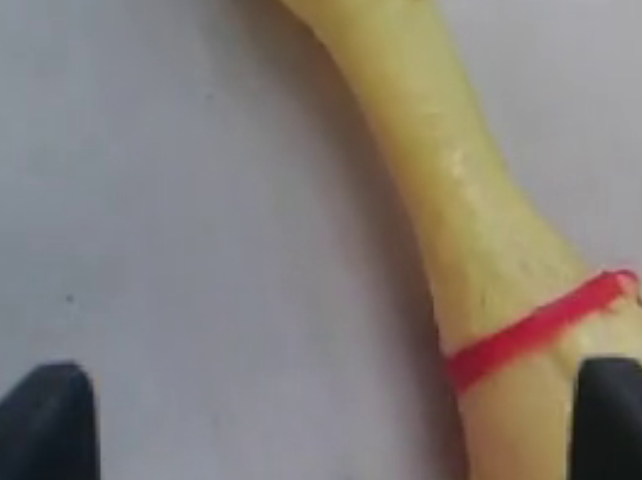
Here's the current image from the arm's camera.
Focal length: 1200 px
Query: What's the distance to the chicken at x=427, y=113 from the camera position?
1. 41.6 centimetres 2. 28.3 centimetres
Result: 2
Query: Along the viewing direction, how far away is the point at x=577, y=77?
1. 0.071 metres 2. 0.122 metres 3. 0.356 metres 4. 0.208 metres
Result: 3
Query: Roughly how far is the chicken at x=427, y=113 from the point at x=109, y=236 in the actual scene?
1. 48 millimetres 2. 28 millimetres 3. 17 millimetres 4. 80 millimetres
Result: 4
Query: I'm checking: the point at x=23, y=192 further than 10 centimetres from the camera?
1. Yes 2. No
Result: 1
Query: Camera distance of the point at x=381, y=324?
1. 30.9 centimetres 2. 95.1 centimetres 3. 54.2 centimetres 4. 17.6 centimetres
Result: 1
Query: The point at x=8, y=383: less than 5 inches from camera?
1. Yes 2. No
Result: 2
